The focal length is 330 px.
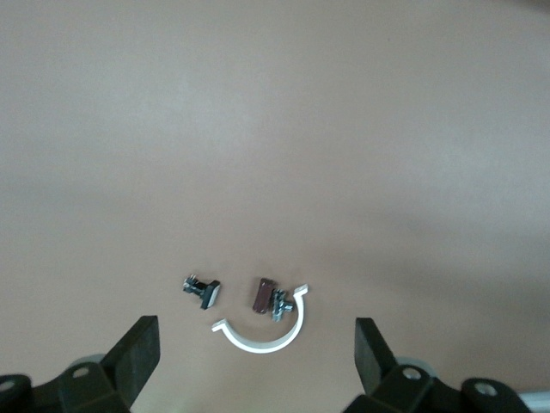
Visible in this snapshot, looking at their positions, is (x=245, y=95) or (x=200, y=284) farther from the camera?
(x=200, y=284)

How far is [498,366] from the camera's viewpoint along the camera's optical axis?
2.103 feet

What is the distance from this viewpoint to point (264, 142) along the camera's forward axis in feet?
1.956

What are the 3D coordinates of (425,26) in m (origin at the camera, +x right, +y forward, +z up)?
(0.249, 0.554, 0.309)

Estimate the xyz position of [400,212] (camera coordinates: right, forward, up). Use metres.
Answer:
(0.224, 0.603, -0.005)

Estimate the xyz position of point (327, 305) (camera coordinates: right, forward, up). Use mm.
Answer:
(96, 637, -183)

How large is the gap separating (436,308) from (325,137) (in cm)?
38.4

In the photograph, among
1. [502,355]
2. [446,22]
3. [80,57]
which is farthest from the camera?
[502,355]

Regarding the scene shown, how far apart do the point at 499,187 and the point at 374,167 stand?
0.226 metres

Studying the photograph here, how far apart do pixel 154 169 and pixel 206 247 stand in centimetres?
17.3

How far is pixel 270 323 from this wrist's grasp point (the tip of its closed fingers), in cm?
51.0

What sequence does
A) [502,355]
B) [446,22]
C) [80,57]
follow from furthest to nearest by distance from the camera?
[502,355] > [80,57] > [446,22]

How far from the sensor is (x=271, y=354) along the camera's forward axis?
2.160 feet

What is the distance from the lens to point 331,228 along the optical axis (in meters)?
0.614

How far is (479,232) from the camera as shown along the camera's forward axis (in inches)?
23.72

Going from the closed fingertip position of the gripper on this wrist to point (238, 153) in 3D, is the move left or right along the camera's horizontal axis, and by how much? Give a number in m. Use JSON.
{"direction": "left", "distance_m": 0.060}

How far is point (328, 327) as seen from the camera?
0.644 metres

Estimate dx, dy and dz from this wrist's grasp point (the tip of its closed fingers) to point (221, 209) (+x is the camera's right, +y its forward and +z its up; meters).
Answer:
(-0.094, 0.454, 0.064)

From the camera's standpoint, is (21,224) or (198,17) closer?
(198,17)

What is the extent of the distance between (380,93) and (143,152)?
435mm

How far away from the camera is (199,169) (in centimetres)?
60.9

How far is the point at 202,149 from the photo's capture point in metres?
0.603

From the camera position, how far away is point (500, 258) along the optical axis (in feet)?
1.994

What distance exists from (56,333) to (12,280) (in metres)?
0.136

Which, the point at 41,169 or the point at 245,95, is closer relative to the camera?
the point at 245,95

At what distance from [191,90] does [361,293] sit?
486 mm

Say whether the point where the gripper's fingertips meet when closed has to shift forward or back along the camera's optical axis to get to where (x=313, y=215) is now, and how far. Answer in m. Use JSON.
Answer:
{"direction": "forward", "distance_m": 0.448}
